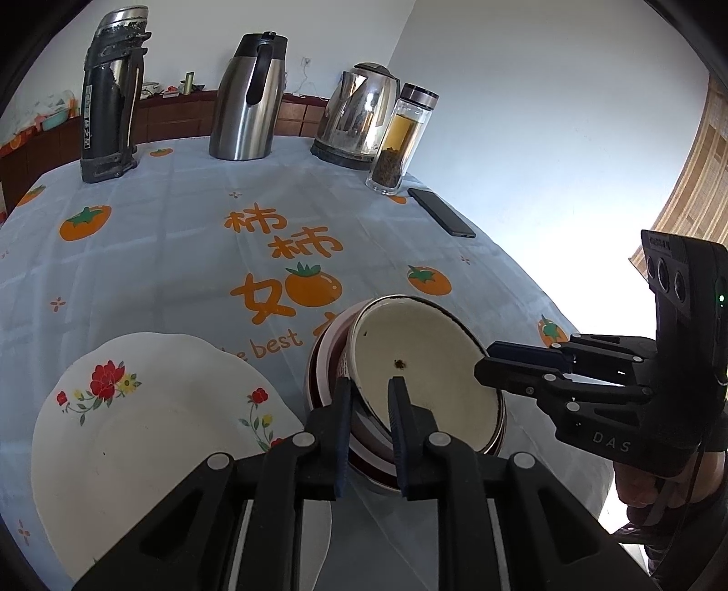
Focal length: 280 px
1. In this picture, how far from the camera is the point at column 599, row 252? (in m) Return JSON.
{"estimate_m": 1.028}
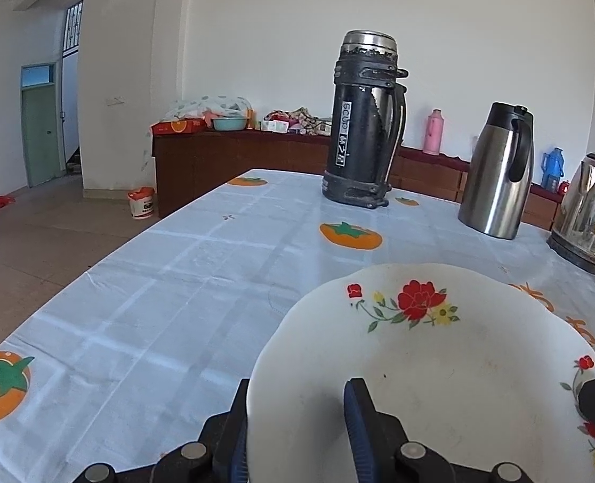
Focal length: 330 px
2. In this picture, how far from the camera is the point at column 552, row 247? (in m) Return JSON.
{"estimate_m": 0.548}
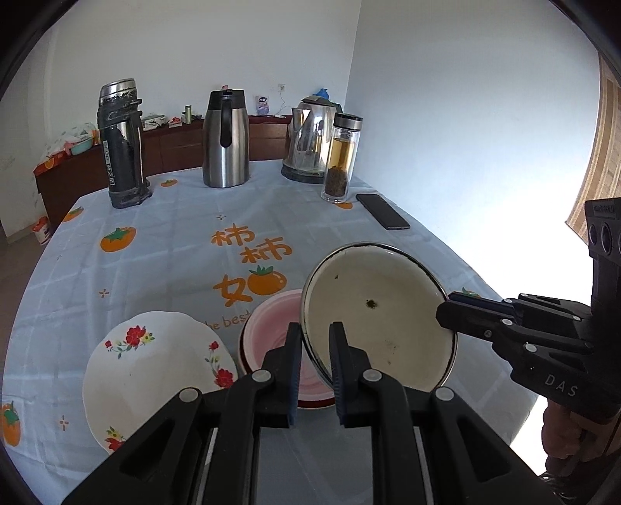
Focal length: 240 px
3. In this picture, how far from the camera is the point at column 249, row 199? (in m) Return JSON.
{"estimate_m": 0.524}
